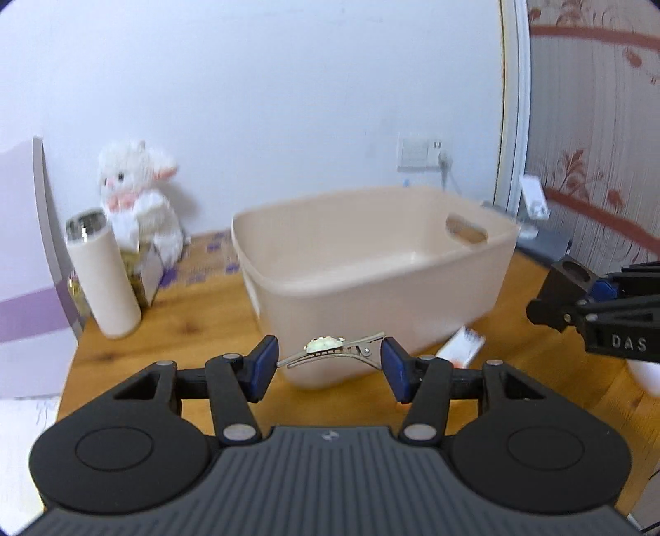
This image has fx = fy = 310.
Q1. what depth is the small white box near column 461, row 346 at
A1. Measured from the camera, the small white box near column 461, row 346 is 28.5 cm away.

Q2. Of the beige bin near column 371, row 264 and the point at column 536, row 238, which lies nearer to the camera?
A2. Looking at the beige bin near column 371, row 264 and the point at column 536, row 238, what sits nearer the lens is the beige bin near column 371, row 264.

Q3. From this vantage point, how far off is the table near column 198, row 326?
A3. Looking through the camera, the table near column 198, row 326 is about 34.3 cm away.

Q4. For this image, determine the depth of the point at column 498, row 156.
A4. The point at column 498, row 156 appears at a camera distance of 81.1 cm.

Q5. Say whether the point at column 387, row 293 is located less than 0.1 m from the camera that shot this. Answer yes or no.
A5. No.

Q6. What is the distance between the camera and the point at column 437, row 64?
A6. The estimated depth of the point at column 437, row 64 from the camera is 60.4 cm.

